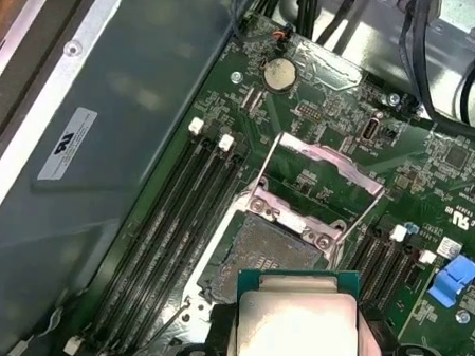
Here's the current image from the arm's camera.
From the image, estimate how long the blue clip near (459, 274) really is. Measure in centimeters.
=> 3.1 cm.
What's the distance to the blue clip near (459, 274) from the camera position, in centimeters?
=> 25.4 cm.
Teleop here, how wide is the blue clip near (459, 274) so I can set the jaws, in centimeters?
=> 1.7 cm.
